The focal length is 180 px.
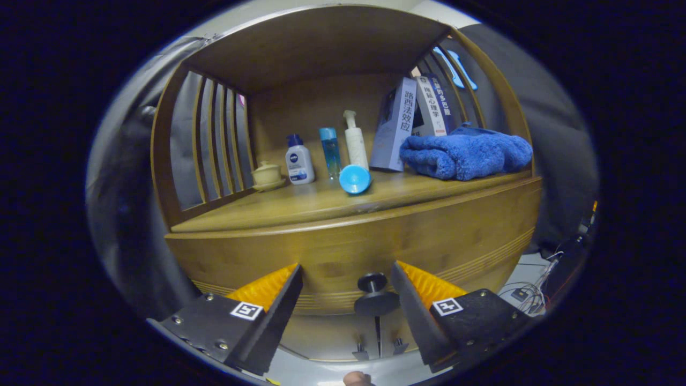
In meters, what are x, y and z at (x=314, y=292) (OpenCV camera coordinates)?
(-0.032, 0.104, 0.148)

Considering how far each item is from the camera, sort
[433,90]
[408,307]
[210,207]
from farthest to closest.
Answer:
[433,90]
[210,207]
[408,307]

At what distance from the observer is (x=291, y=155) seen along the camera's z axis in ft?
1.264

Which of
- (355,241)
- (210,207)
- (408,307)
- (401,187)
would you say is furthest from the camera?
(210,207)

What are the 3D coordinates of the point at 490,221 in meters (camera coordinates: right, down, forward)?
(0.156, 0.027, 0.142)

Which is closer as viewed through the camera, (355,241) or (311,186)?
(355,241)

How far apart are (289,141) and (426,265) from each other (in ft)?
1.297

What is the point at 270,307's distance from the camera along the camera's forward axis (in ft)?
0.239

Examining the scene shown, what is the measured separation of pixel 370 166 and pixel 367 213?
1.107 ft

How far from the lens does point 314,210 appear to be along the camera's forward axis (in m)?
0.147

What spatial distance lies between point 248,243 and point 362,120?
455 millimetres

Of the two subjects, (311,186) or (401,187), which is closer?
(401,187)

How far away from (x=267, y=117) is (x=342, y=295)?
1.768 ft

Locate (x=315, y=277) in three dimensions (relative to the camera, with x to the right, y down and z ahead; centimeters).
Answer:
(-2.8, 8.1, 14.5)

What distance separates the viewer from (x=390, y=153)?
1.065ft

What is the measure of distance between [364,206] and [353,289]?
0.304 ft

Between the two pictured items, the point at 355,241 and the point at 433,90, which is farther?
the point at 433,90

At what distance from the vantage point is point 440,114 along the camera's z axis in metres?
0.298

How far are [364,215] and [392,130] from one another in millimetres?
269

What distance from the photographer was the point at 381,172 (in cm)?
36.1

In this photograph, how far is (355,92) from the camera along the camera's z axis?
42.7 centimetres

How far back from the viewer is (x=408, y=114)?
0.301 meters

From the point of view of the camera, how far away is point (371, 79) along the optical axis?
416 millimetres
